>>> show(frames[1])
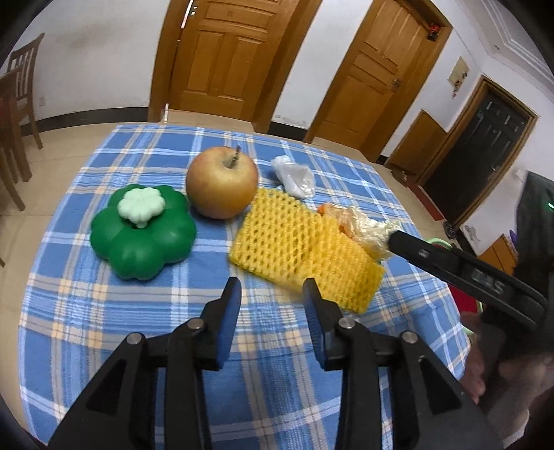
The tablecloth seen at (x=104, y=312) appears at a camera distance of eleven centimetres.
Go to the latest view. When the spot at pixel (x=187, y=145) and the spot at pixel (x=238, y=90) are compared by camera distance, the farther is the spot at pixel (x=238, y=90).
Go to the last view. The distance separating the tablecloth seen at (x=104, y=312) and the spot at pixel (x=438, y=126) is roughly three hundred one centimetres.
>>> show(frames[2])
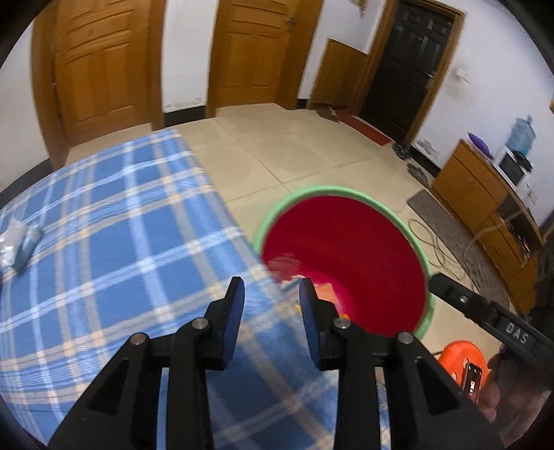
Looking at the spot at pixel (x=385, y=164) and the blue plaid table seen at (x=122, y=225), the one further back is the spot at pixel (x=385, y=164).
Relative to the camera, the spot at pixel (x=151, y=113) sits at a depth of one hundred twenty-one centimetres.
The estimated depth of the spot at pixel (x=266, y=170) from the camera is one hundred twenty centimetres.
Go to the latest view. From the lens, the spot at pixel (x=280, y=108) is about one hundred ninety-five centimetres away.
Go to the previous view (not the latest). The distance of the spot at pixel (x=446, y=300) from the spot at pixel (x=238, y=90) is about one hundred eighty-seven centimetres.
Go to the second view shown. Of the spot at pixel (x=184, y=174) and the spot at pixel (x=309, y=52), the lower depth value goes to the spot at pixel (x=184, y=174).
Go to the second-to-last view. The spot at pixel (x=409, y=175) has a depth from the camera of two hundred forty-five centimetres.
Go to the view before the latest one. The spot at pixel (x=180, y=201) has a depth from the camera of seventeen centimetres.
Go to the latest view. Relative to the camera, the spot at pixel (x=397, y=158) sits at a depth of one hundred eighty centimetres.
